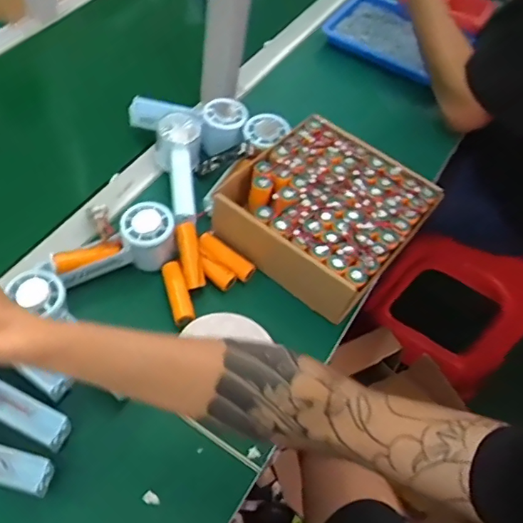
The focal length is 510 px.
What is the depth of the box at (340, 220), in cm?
59.0
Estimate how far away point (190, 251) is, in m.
0.55
